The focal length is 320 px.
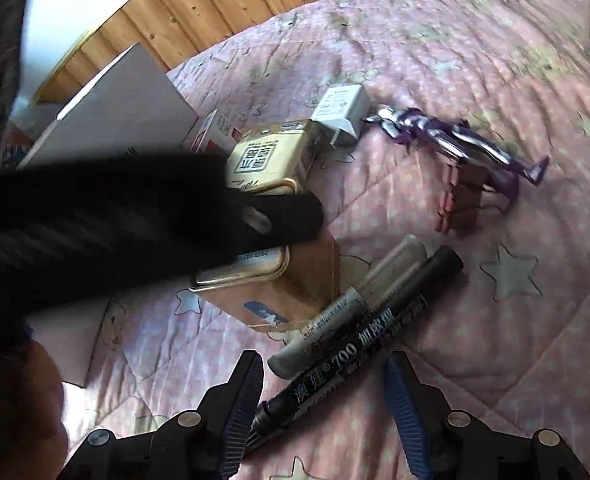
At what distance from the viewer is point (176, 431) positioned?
68 millimetres

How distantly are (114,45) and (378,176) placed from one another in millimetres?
737

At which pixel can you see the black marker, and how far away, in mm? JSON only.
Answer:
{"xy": [354, 349], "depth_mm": 115}

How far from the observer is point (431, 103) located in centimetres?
18.9

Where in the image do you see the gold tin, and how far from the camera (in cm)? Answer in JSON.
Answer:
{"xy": [266, 282], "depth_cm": 10.8}

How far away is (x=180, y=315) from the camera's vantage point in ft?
0.597

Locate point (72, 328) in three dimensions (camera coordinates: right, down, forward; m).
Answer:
(-0.174, 0.061, 0.195)

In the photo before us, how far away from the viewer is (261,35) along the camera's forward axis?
1.450 ft

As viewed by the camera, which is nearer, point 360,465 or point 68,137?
point 360,465

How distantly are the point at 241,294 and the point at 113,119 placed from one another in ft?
0.746

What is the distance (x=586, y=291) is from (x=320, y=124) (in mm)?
175

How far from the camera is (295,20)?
0.422 meters

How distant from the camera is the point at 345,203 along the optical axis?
0.562ft

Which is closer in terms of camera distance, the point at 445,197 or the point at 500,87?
the point at 445,197

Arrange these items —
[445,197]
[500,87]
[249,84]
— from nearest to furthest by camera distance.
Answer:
1. [445,197]
2. [500,87]
3. [249,84]

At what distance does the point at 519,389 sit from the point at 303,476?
0.306 feet

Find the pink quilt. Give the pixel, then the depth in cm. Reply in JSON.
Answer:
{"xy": [555, 287], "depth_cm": 9.8}

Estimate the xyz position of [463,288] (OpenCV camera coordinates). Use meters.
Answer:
(0.070, 0.019, 0.118)

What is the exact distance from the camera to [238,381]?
0.308ft

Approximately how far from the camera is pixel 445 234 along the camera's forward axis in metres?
0.130
